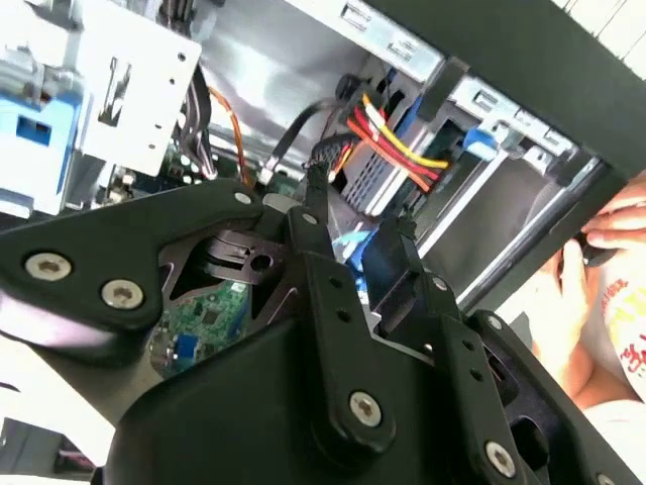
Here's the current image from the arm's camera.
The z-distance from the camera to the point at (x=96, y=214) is 3.1 in.
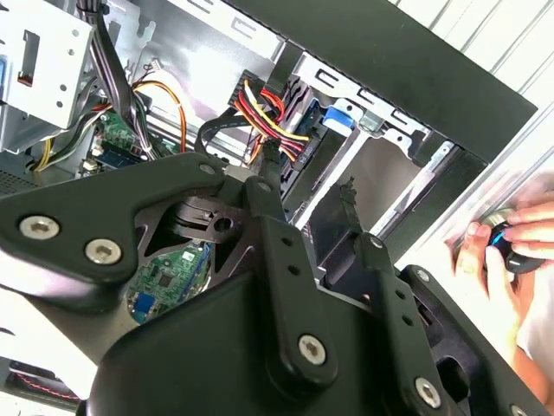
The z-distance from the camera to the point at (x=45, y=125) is 9.5 in.
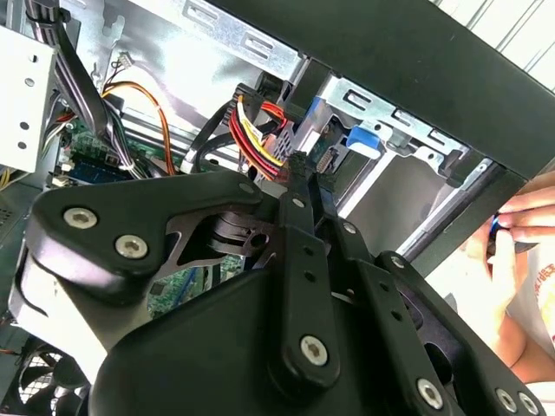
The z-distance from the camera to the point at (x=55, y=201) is 2.8 in.
